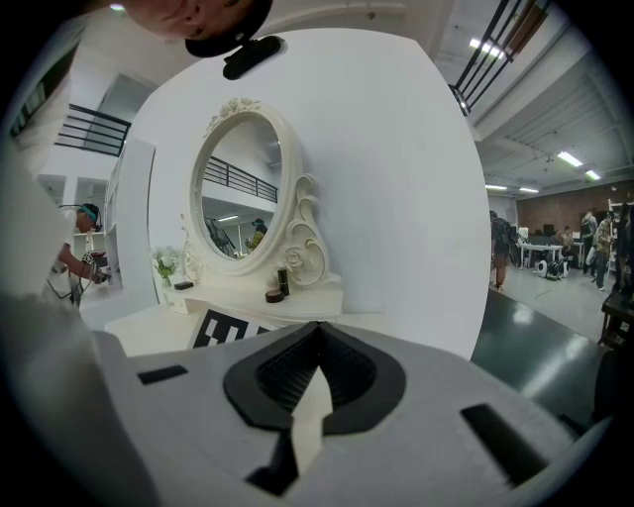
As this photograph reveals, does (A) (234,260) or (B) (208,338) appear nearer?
(B) (208,338)

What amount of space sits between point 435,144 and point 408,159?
128mm

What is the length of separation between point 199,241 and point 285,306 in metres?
0.475

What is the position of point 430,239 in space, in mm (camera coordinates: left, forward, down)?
(-344, 397, -32)

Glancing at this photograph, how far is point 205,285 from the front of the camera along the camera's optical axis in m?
0.531

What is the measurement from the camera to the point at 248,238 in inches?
20.21

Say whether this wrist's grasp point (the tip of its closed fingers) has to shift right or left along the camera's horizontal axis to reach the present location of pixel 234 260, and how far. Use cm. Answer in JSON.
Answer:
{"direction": "left", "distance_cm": 29.6}

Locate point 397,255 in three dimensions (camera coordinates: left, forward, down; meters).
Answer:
(-0.242, 0.425, 0.020)

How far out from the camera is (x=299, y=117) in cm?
42.5

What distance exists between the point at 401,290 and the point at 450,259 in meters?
0.189

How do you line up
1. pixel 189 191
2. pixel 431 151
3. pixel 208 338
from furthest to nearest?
pixel 189 191, pixel 431 151, pixel 208 338

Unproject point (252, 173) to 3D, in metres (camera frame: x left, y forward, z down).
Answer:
(0.253, 0.502, -0.287)

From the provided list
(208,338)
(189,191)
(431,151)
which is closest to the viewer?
(208,338)

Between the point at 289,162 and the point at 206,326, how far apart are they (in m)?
0.426

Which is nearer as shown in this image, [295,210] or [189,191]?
[295,210]

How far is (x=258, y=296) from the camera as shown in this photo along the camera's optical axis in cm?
40.2

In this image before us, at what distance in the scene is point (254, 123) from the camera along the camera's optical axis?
1.505 feet

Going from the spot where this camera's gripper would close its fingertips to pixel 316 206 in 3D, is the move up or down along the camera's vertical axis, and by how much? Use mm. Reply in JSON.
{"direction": "up", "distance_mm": 189}

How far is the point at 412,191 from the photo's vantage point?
1.302 feet

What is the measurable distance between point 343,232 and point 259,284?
1.062 feet

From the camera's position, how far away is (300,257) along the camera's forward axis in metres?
0.408

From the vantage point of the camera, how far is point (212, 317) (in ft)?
0.411

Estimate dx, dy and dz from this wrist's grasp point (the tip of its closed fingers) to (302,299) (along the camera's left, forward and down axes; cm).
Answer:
(3.5, 26.6, 7.7)

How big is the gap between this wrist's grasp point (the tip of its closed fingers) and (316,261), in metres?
0.307

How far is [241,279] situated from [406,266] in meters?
0.553

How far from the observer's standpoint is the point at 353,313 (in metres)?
0.467

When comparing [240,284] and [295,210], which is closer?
[295,210]
